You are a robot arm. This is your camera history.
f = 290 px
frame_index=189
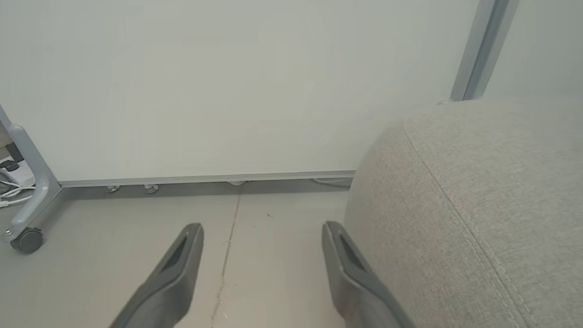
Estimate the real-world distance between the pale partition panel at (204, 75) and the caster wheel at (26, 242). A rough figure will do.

Approx. 53 cm.

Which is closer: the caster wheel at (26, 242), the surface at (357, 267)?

The surface at (357, 267).

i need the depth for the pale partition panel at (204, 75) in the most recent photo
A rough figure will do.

Approx. 55 cm.

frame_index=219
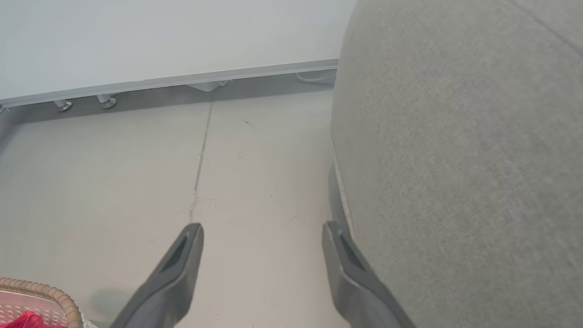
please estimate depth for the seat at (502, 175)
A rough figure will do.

Approx. 11 cm.

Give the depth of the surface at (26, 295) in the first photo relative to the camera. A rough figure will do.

Approx. 48 cm.

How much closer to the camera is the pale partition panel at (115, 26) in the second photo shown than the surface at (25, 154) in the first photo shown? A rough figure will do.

12 cm.

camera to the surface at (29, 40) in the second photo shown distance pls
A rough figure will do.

Approx. 47 cm.

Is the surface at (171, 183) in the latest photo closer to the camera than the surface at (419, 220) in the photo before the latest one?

No.

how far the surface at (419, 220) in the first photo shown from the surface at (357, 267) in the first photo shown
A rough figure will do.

Approx. 17 cm.

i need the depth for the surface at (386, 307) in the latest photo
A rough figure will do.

Approx. 7 cm.

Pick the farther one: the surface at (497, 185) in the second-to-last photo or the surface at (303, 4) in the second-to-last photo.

The surface at (303, 4) in the second-to-last photo.

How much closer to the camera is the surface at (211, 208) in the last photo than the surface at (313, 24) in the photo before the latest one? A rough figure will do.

8 cm.

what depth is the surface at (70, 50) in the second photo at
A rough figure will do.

Approx. 50 cm.

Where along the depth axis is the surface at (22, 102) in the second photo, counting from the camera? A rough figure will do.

Approx. 55 cm.

